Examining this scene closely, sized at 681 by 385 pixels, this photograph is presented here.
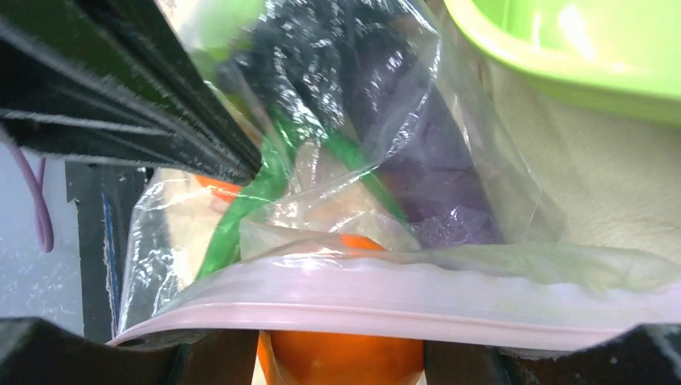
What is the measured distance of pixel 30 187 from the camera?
43.0 centimetres

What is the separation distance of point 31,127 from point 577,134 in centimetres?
23.0

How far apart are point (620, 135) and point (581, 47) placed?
1.92 inches

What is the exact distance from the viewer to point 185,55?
108mm

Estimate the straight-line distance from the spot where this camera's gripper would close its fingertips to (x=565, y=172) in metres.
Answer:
0.12

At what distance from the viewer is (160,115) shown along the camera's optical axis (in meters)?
0.10

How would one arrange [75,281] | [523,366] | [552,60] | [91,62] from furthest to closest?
[75,281]
[552,60]
[91,62]
[523,366]

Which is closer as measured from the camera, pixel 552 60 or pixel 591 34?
pixel 552 60

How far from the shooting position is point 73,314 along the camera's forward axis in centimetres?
34.1

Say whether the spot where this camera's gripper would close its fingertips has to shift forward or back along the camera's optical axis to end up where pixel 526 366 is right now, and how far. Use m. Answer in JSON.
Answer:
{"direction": "back", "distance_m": 0.086}

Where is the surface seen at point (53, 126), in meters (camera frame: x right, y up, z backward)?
(-0.103, 0.025, -0.121)

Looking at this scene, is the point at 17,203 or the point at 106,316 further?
the point at 17,203

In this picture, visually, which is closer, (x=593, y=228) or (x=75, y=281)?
(x=593, y=228)

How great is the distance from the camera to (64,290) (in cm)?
35.6

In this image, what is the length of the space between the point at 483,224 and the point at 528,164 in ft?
0.13

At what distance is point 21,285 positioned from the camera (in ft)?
1.31

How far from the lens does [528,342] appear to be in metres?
0.07

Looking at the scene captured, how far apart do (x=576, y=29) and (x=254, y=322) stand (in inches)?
8.10

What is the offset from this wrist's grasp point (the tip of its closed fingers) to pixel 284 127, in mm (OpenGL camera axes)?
(-35, 78, -66)

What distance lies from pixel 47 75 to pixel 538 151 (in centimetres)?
20.5

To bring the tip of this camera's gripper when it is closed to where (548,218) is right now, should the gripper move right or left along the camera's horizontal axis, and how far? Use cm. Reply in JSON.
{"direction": "right", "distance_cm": 10.3}

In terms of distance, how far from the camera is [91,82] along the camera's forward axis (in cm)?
8.9

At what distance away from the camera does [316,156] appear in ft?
0.69

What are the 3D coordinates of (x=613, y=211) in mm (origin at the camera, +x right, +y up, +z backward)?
(125, -7, -161)

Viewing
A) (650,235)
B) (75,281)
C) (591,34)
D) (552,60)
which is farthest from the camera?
(75,281)

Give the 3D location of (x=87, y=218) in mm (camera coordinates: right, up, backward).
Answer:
(-270, -23, -359)
